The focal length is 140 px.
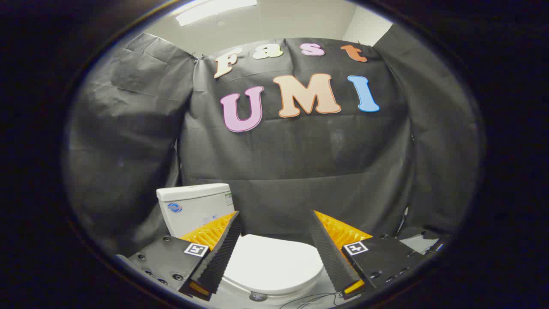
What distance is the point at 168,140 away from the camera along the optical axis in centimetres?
68.8

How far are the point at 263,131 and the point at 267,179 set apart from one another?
12.14 inches

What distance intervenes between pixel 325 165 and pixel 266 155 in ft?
1.083

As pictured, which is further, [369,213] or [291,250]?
[369,213]

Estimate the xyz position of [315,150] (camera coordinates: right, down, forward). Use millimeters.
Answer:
(200, -57, 732)

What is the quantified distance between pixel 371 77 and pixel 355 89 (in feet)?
0.767

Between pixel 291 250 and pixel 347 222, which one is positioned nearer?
pixel 291 250

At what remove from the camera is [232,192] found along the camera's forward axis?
2.660ft

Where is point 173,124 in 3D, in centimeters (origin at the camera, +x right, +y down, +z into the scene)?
(-69.7, -27.1, 72.0)

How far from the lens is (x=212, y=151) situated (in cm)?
84.2

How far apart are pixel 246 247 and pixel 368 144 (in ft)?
2.797

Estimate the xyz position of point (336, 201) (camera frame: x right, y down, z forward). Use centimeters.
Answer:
(33.3, 26.8, 71.4)

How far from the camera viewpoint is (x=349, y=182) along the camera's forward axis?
0.708 m

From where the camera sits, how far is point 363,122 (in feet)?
2.221

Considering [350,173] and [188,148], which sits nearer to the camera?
[350,173]

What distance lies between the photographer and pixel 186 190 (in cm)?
44.2

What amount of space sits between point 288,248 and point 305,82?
970 mm

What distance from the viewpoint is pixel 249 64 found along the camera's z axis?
771 millimetres

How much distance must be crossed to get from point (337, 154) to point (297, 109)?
358mm

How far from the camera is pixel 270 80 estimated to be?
2.444 ft

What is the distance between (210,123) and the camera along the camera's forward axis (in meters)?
0.844
